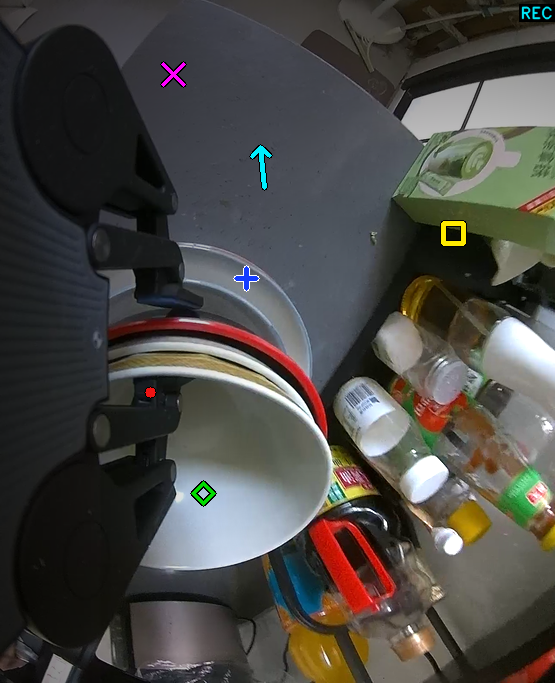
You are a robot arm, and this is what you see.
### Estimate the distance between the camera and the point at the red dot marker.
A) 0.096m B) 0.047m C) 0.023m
A) 0.096m

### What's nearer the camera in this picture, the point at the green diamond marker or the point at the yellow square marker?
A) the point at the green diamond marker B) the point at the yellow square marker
A) the point at the green diamond marker

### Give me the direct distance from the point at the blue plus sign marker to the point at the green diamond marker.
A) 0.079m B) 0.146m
B) 0.146m

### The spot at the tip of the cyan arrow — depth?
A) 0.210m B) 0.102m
A) 0.210m

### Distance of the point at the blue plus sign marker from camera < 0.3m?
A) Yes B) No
A) Yes

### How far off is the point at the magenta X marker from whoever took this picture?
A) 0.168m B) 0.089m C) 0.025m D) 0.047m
A) 0.168m

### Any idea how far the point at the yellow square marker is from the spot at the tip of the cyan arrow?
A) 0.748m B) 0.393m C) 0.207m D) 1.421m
C) 0.207m

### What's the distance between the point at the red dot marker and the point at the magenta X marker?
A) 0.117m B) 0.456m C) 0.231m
C) 0.231m

